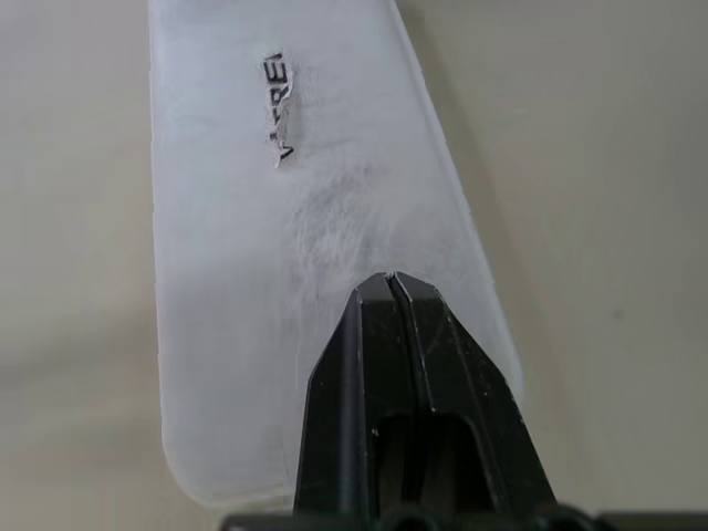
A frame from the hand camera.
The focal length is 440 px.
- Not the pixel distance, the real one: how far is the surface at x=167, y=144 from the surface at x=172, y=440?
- 0.080 m.
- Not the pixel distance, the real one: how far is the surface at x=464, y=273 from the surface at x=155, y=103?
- 0.106 m.
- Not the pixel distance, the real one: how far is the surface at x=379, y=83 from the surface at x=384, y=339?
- 0.084 m.
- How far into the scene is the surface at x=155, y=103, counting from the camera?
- 0.134 m.
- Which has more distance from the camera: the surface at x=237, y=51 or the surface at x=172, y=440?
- The surface at x=237, y=51.
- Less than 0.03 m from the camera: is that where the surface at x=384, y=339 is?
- No.
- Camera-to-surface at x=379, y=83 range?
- 0.124 m.
